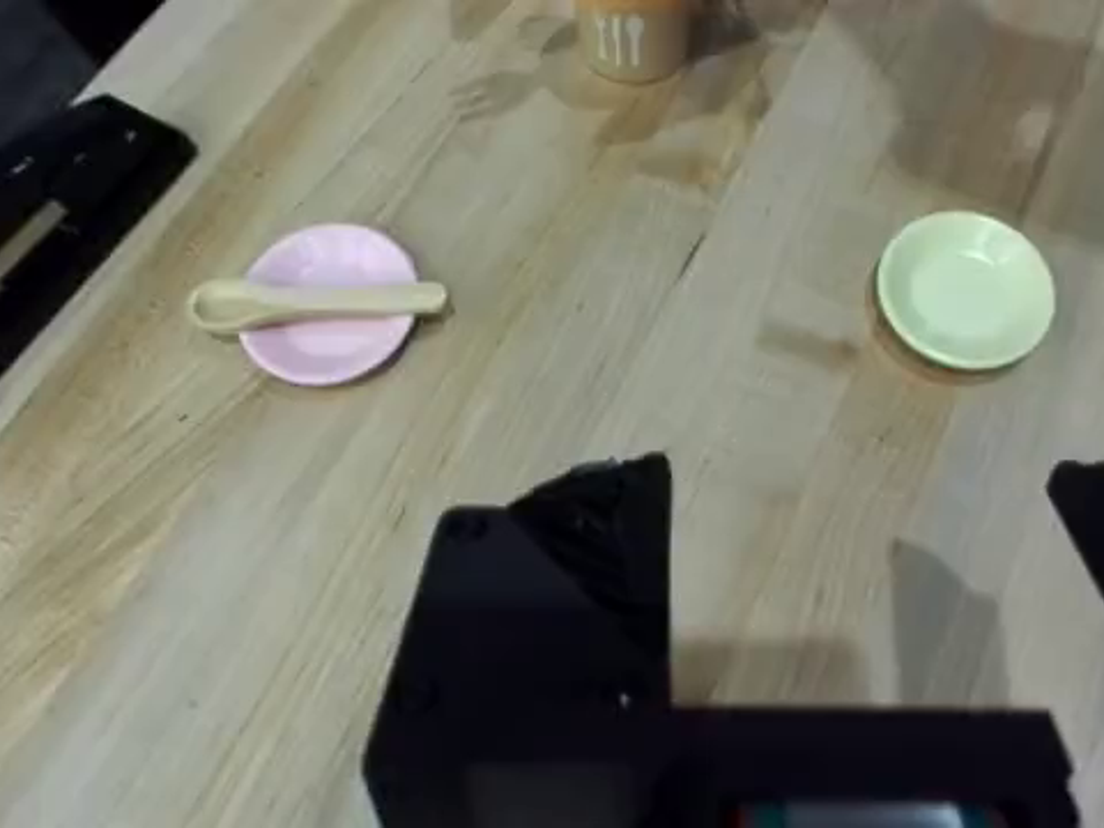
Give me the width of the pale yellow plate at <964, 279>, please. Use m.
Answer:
0.079
